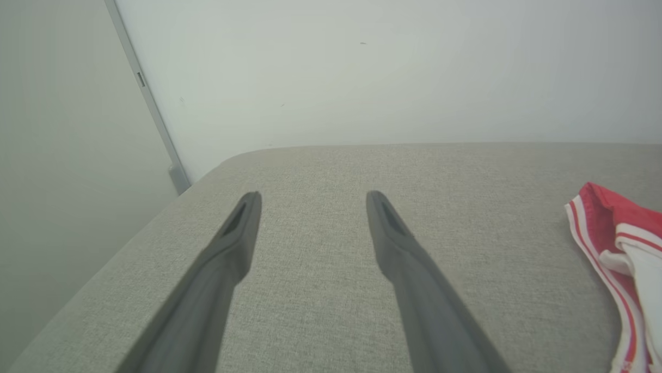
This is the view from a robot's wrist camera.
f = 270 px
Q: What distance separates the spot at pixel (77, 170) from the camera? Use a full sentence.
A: Looking through the camera, the spot at pixel (77, 170) is about 58.9 centimetres away.
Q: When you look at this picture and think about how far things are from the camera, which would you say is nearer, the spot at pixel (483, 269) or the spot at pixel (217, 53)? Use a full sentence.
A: In the comparison between the spot at pixel (483, 269) and the spot at pixel (217, 53), the closer to the camera is the spot at pixel (483, 269).
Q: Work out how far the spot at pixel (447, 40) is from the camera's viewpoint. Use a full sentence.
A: The spot at pixel (447, 40) sits 52.0 centimetres from the camera.
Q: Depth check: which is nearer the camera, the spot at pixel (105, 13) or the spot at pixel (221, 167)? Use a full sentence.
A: Looking at the spot at pixel (105, 13) and the spot at pixel (221, 167), the camera sits closer to the spot at pixel (221, 167).
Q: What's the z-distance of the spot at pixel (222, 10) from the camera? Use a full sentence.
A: The depth of the spot at pixel (222, 10) is 58.4 centimetres.
